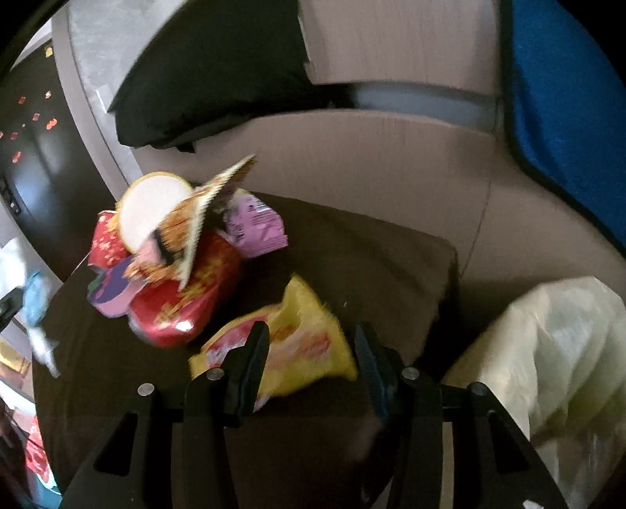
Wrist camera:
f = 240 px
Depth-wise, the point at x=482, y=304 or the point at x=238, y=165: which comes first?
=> point at x=238, y=165
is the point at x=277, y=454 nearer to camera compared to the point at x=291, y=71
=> Yep
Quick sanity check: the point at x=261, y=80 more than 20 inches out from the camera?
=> Nope
